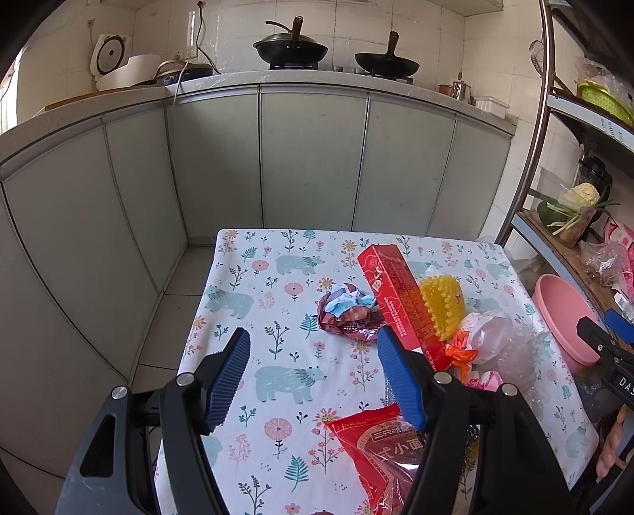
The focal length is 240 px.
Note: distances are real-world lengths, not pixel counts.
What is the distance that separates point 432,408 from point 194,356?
0.708ft

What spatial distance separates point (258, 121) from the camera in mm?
750

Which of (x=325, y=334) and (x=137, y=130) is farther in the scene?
(x=137, y=130)

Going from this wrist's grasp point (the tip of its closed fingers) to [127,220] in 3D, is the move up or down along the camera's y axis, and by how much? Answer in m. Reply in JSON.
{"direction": "up", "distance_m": 0.183}

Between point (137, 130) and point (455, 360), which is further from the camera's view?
point (137, 130)

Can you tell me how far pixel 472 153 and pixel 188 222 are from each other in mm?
1333

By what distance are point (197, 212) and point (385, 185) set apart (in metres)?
0.822

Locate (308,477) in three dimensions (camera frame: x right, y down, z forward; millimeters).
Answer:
(-5, 162, 139)

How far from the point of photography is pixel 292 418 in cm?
18.0

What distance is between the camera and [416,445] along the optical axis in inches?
4.77

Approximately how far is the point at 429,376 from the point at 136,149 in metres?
0.873

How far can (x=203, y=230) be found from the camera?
103.5 centimetres

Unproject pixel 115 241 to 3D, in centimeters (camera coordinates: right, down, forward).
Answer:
(-55.6, -7.7, 50.9)

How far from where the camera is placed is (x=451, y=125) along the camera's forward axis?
2.525ft

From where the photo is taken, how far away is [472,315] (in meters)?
0.199

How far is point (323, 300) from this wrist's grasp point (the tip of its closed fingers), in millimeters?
106

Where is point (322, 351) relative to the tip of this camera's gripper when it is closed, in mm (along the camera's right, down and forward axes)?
(8, 47, 104)

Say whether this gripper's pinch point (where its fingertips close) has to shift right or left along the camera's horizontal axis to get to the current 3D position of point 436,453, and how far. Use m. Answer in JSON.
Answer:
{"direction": "right", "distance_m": 0.031}

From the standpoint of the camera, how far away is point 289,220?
1.043 metres

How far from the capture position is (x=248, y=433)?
0.164 meters

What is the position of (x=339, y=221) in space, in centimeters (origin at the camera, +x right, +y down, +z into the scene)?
(11.1, -21.3, 107.1)

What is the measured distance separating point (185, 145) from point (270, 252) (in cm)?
76.6

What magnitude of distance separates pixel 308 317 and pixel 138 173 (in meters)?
0.740

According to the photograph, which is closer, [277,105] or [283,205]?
[277,105]

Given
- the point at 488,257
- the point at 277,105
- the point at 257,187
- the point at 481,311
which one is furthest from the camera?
the point at 257,187

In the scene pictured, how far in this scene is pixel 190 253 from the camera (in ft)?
3.501

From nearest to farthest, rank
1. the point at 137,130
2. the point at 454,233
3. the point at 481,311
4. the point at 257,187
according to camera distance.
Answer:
the point at 481,311 → the point at 137,130 → the point at 257,187 → the point at 454,233
